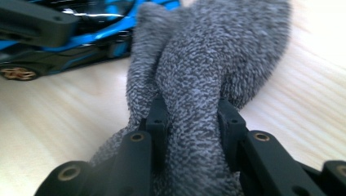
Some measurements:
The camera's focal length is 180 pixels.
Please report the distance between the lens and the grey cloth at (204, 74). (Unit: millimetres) 77 millimetres
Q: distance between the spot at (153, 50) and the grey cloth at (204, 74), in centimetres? 3.4 centimetres
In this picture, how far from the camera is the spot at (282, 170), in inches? 2.0 inches
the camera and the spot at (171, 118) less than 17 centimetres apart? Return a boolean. true
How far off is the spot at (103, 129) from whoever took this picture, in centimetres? 11.8 centimetres
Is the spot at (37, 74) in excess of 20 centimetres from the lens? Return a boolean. false
